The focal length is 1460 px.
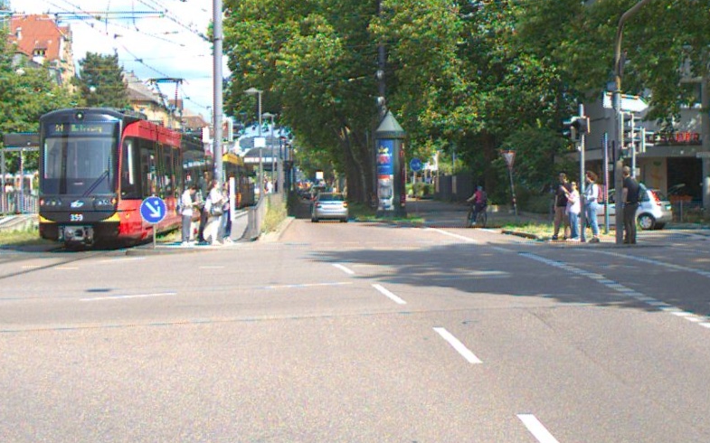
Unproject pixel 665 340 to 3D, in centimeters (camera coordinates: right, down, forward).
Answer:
(326, 119, 1522)

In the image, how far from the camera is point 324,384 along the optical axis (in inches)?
476

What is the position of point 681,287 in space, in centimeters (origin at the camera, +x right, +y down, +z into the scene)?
(497, 96, 2208)

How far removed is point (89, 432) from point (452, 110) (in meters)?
68.6

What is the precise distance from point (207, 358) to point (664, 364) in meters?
4.23

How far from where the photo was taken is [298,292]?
2135cm

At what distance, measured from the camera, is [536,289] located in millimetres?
21575

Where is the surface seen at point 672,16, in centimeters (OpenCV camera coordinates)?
(1160, -714, 5283)

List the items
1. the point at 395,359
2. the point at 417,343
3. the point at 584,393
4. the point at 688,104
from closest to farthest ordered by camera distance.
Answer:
1. the point at 584,393
2. the point at 395,359
3. the point at 417,343
4. the point at 688,104

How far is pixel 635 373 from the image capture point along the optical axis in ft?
41.3

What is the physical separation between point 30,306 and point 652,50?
37256 millimetres

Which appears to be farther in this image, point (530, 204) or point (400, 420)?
point (530, 204)

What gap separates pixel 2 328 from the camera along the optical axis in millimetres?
16685

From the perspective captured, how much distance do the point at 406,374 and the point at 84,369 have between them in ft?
9.23

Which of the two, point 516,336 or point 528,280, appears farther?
point 528,280

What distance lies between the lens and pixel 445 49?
75858mm

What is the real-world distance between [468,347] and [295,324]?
2893mm

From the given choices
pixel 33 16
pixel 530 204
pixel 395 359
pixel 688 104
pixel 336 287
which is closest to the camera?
pixel 395 359

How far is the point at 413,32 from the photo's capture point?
7427 centimetres

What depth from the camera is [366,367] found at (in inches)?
519

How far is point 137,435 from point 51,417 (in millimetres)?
1065

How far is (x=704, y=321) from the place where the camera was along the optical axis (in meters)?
17.3

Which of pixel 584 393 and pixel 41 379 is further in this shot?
pixel 41 379
